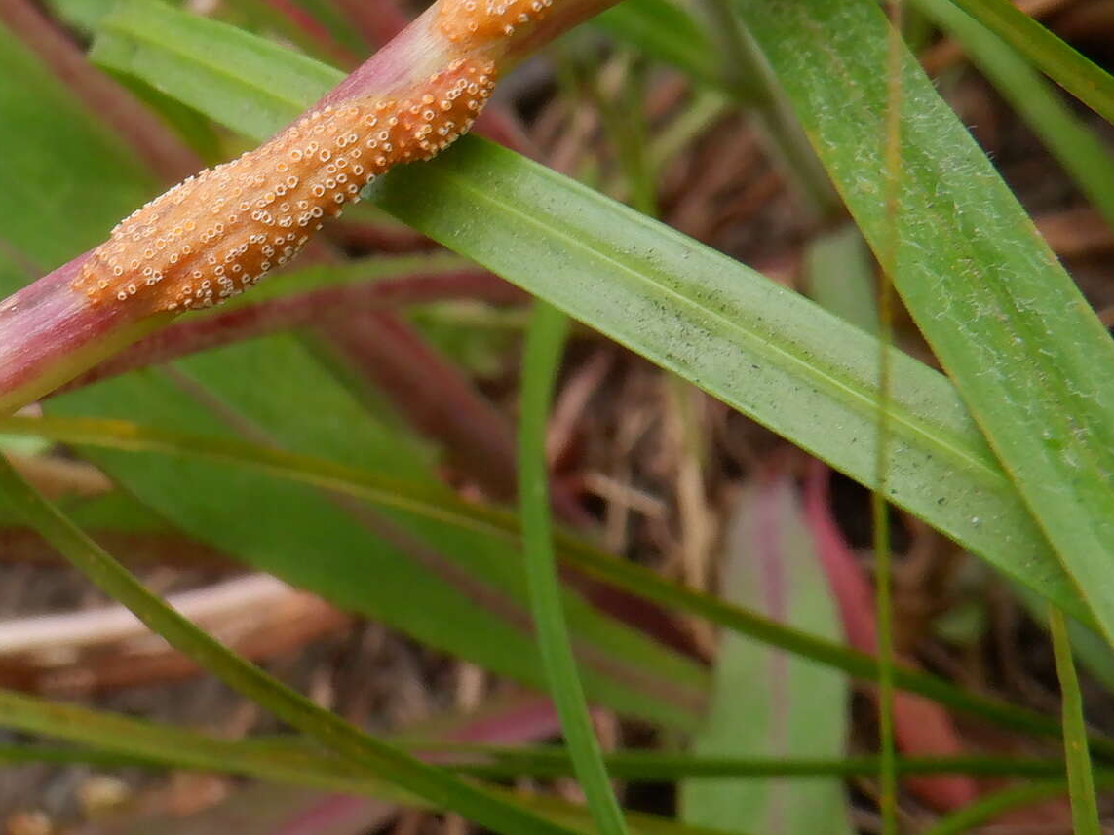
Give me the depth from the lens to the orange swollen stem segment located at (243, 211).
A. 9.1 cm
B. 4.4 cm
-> A. 9.1 cm
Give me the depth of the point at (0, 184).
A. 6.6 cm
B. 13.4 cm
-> B. 13.4 cm
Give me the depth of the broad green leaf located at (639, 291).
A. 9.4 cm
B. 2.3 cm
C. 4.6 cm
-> A. 9.4 cm
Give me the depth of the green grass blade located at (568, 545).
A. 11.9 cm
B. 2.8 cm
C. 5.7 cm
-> A. 11.9 cm
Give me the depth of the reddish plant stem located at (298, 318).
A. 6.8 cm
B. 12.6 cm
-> B. 12.6 cm
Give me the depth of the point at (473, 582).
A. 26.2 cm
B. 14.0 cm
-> B. 14.0 cm
